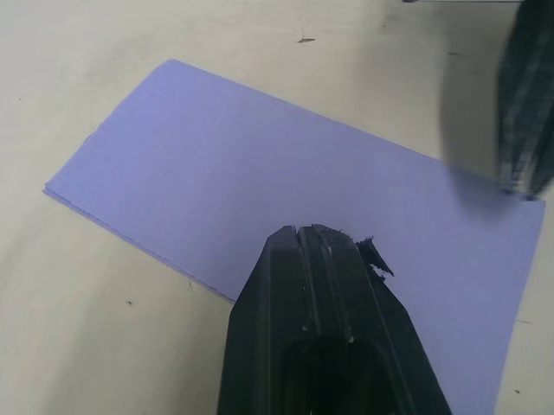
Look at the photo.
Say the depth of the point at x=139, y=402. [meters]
around 0.09m

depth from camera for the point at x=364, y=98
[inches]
around 5in

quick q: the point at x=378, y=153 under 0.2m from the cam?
yes

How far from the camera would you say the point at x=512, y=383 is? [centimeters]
around 8cm

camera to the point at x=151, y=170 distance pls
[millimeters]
around 117mm

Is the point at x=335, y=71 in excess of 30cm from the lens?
no

